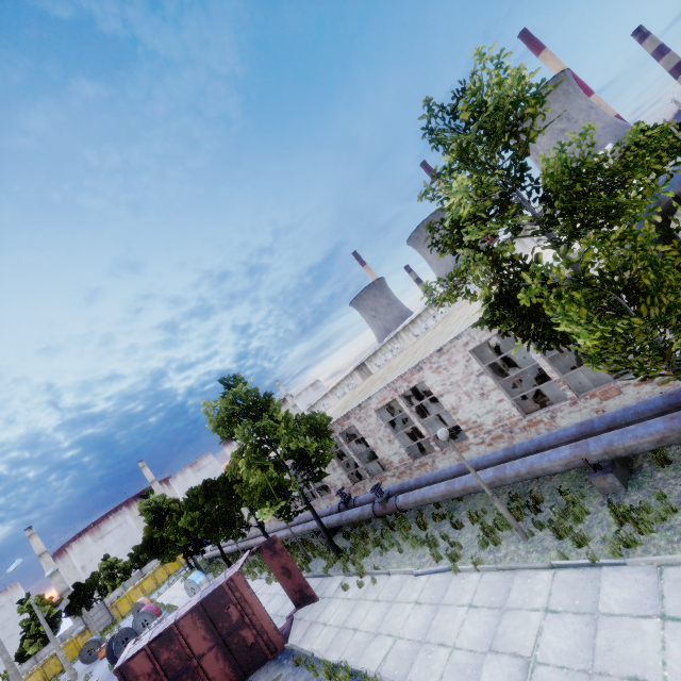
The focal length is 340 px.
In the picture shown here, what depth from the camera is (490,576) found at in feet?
28.2

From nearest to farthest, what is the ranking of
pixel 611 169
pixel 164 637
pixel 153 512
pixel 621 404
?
pixel 611 169, pixel 621 404, pixel 164 637, pixel 153 512

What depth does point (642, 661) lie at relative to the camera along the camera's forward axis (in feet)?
16.7

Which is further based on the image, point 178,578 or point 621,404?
point 178,578

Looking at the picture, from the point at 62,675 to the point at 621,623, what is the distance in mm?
64631

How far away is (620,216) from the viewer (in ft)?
16.9

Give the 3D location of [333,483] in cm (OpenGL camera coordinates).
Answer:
(-45, -937, -2230)

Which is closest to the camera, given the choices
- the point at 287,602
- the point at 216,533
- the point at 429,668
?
the point at 429,668

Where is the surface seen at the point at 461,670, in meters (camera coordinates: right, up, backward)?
(2.45, -6.69, -6.90)

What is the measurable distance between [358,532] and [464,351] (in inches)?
426

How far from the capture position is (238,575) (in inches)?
494

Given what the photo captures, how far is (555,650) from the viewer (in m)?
6.02

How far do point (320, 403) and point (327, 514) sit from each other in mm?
38266

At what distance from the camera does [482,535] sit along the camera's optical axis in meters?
9.63

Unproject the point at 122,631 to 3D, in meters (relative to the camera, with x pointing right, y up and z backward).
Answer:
(-17.27, -23.10, -27.03)

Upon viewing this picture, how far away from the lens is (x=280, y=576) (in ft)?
46.1

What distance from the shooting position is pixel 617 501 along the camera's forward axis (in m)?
7.61

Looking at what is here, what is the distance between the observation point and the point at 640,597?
19.1ft

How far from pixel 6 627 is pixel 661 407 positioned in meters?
108

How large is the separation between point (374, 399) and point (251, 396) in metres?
5.96

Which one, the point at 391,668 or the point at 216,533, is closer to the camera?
the point at 391,668

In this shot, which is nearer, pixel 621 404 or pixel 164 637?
pixel 621 404

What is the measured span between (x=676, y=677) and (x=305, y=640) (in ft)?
35.5
